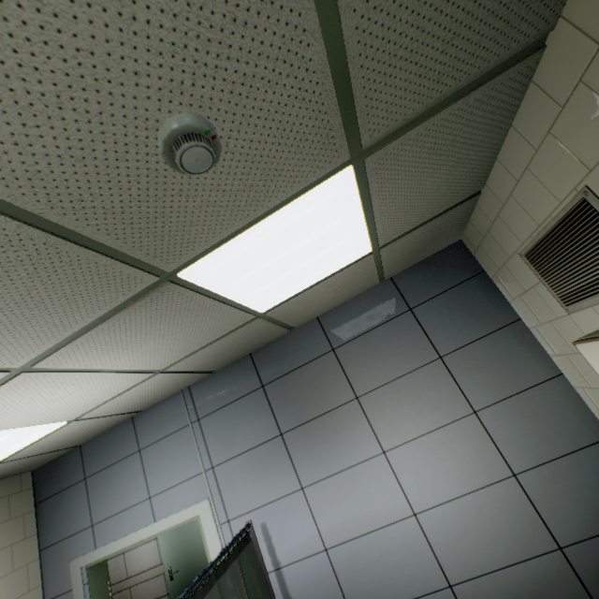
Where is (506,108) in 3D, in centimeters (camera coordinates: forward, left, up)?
(137, -95, 87)

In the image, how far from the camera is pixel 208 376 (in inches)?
128

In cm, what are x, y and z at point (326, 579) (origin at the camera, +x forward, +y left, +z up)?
(248, -22, -233)

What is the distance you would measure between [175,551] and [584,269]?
7.86 meters

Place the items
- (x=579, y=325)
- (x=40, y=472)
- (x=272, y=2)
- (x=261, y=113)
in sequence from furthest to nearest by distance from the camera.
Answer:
(x=40, y=472)
(x=579, y=325)
(x=261, y=113)
(x=272, y=2)

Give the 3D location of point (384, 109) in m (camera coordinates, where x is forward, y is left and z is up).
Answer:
(1.08, -0.31, 0.69)

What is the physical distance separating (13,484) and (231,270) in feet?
13.9

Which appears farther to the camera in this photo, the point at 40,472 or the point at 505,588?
the point at 40,472

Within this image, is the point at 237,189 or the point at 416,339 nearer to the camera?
the point at 237,189

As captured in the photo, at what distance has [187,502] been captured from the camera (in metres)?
3.01

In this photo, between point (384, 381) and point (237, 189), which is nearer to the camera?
point (237, 189)

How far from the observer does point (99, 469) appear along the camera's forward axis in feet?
11.2

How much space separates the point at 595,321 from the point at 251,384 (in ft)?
8.80

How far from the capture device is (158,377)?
8.63 feet

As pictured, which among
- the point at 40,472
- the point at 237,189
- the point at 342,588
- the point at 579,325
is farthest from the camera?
the point at 40,472

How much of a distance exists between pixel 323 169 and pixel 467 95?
2.10 ft

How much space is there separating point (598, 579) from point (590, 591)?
0.10m

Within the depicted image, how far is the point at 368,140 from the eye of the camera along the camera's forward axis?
3.89 ft

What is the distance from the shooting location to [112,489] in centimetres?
331

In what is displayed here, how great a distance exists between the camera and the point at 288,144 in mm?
1041

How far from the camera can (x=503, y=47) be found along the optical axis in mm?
1060

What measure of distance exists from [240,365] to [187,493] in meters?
1.37

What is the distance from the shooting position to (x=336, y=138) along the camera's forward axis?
110cm
